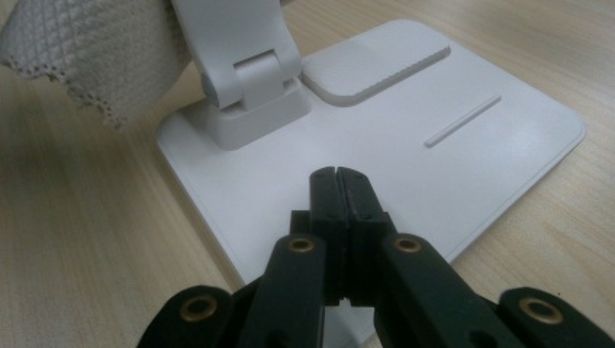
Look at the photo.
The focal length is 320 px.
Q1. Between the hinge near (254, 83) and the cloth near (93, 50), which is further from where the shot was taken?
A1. The hinge.

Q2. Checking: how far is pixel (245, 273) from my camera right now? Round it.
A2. Approximately 0.10m.

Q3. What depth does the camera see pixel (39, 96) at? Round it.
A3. Approximately 0.18m.

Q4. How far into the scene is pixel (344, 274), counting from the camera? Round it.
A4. Approximately 0.08m.

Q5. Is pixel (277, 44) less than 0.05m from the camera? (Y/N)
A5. N.

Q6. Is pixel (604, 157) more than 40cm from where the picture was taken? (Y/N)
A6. N.

